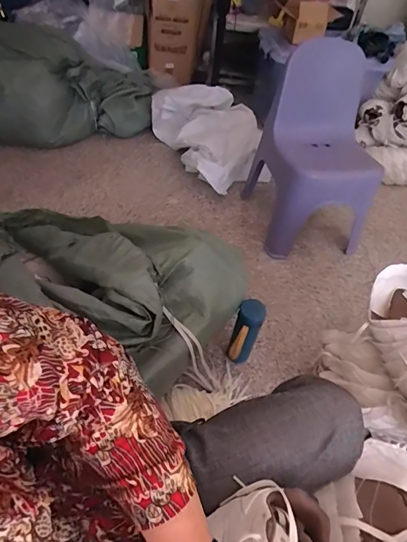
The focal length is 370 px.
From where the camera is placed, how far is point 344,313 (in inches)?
46.20

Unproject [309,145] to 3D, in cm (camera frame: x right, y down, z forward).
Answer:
(33.6, -39.9, 118.2)

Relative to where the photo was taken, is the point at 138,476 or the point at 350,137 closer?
the point at 138,476

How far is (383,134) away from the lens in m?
1.536

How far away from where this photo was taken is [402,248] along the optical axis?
136.2 cm

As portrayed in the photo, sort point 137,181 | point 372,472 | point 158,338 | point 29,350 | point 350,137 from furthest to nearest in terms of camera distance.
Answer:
point 137,181 → point 350,137 → point 158,338 → point 372,472 → point 29,350

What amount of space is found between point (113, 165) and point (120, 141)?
0.152 metres

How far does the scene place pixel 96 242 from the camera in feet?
2.618

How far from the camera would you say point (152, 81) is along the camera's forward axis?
152.6 cm

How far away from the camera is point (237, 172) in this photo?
55.25 inches

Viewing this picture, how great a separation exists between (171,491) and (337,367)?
651mm

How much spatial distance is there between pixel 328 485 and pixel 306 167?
0.973m

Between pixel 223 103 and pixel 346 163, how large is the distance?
22.62 inches

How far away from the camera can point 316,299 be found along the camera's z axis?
116.3cm

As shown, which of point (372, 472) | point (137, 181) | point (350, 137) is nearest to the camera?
point (372, 472)

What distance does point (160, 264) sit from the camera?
30.37 inches

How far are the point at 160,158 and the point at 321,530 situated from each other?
1323mm

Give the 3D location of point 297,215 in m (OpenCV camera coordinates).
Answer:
(0.302, -0.177, 1.192)

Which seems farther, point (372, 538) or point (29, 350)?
point (372, 538)

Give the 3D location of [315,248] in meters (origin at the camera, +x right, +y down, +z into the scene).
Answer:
(0.386, -0.076, 1.279)

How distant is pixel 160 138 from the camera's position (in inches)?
58.00

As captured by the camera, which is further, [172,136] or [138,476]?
[172,136]

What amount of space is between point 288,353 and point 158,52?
1228 millimetres
